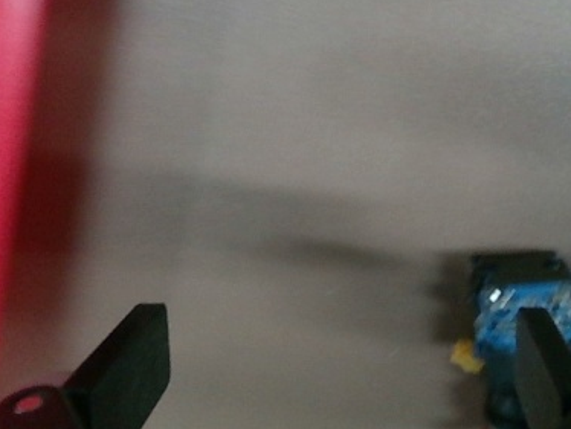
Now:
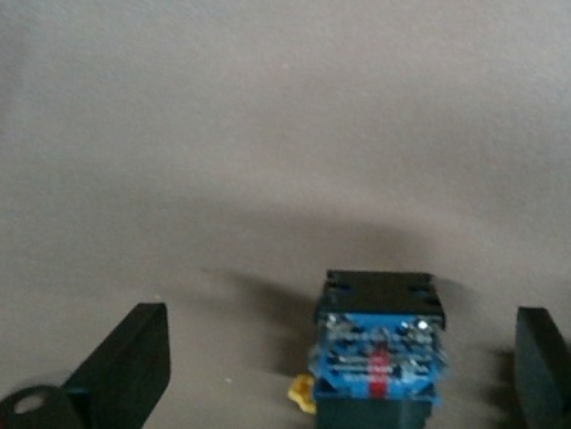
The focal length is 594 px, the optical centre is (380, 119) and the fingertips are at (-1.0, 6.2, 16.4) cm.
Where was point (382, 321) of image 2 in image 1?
[531, 290]
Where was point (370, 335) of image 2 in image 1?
[522, 303]
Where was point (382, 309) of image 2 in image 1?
[528, 281]
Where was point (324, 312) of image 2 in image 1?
[483, 289]
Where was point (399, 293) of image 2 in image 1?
[536, 269]
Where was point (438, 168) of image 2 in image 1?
[551, 163]
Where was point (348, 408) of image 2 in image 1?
[508, 364]
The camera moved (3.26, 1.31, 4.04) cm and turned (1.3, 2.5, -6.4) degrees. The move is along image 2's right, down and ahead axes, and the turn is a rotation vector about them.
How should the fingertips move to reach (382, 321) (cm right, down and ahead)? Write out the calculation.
Same point in image 1: (531, 290)
Lens distortion: small
Corrected for the turn = (531, 290) rotated by (-1.3, -2.5, 6.4) degrees = (484, 317)
Parallax in x = 484 - 382 = 102 px
Pixels from centre = 484 - 380 = 104 px
Depth = (focal length · move right - pixels from centre · move ahead) / parallax = (594 · 3.26 - 104 · 4.04) / 102 = (1936.44 - 420.16) / 102 = 1516.28 / 102 = 14.9 cm
Right of the camera = (x - centre x) · depth / focal length = (382 - 380) · 14.9 / 594 = 0.1 cm
Down from the camera = (y - centre y) · depth / focal length = (321 - 119) · 14.9 / 594 = 5.1 cm
From the fingertips = (right, down, depth) - fingertips = (0.1, 5.1, 14.9) - (-1.0, 6.2, 16.4) = (1.1, -1.1, -1.5) cm
Would the fingertips close on that exact spot? maybe
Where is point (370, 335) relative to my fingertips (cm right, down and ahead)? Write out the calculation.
Same point in image 1: (522, 303)
Lens distortion: small
Corrected for the turn = (522, 303) rotated by (-1.3, -2.5, 6.4) degrees = (474, 329)
Parallax in x = 474 - 370 = 104 px
Pixels from centre = 474 - 380 = 94 px
Depth = (focal length · move right - pixels from centre · move ahead) / parallax = (594 · 3.26 - 94 · 4.04) / 104 = (1936.44 - 379.76) / 104 = 1556.68 / 104 = 15.0 cm
Right of the camera = (x - centre x) · depth / focal length = (370 - 380) · 15.0 / 594 = -0.3 cm
Down from the camera = (y - centre y) · depth / focal length = (335 - 119) · 15.0 / 594 = 5.5 cm
From the fingertips = (right, down, depth) - fingertips = (-0.3, 5.5, 15.0) - (-1.0, 6.2, 16.4) = (0.7, -0.7, -1.4) cm
Would the fingertips close on that exact spot? yes
